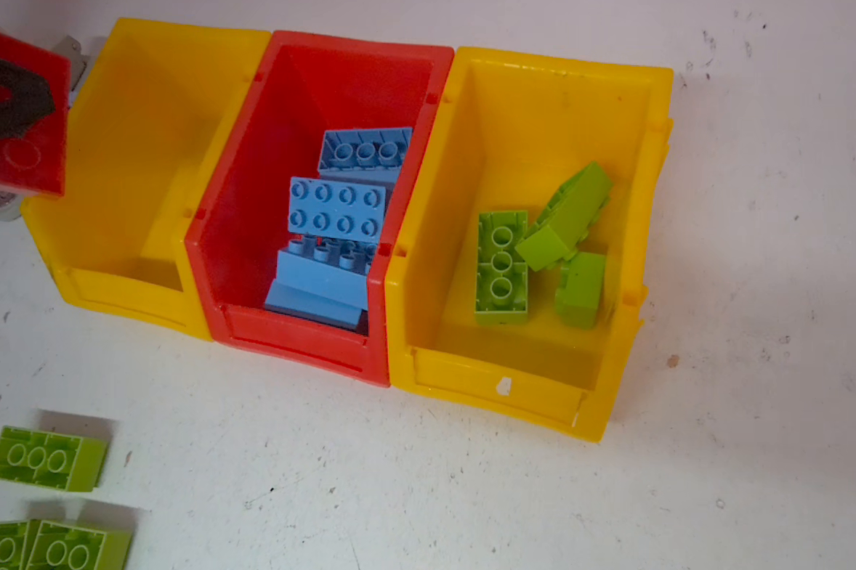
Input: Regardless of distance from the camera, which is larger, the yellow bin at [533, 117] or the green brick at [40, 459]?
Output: the yellow bin
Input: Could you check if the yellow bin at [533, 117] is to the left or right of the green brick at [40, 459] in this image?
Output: right
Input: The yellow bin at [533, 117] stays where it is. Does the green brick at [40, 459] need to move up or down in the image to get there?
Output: up
